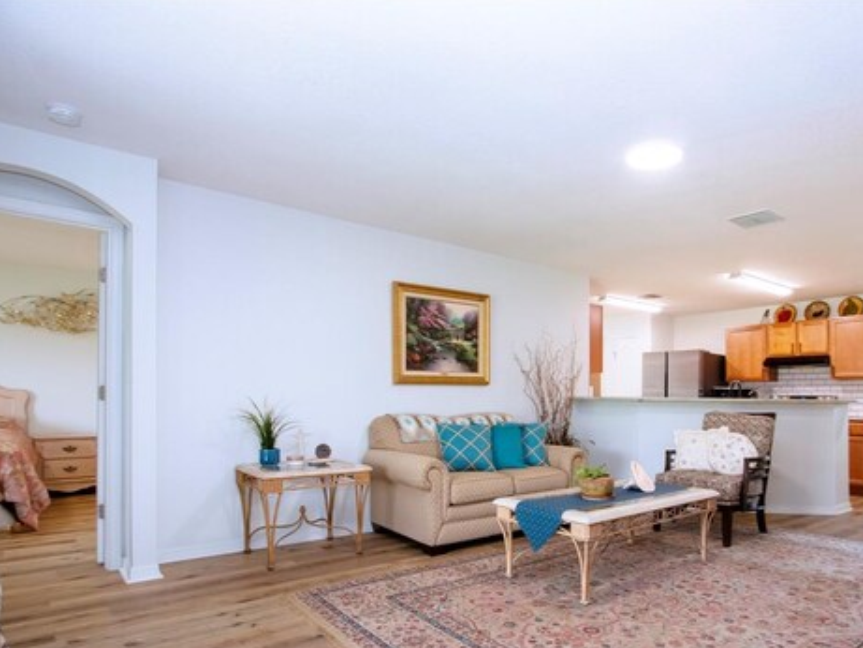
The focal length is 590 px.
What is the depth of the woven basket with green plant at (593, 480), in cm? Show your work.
Edge pixels: (577, 482), (614, 482)
Real size: about 21.8 cm
Size in pixels = 614 - 577 = 37 px
Depth = focal length * real size / size in pixels = 590 * 21.8 / 37 = 347.6 cm
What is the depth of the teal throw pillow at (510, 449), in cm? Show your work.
Edge pixels: (508, 422), (508, 469)
Real size: about 37.2 cm
Size in pixels = 469 - 422 = 47 px
Depth = focal length * real size / size in pixels = 590 * 37.2 / 47 = 467.0 cm
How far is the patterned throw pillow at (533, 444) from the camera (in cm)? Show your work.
Edge pixels: (534, 422), (535, 466)
Real size: about 36.2 cm
Size in pixels = sqrt((535 - 534)^2 + (466 - 422)^2) = 44 px
Depth = focal length * real size / size in pixels = 590 * 36.2 / 44 = 485.4 cm
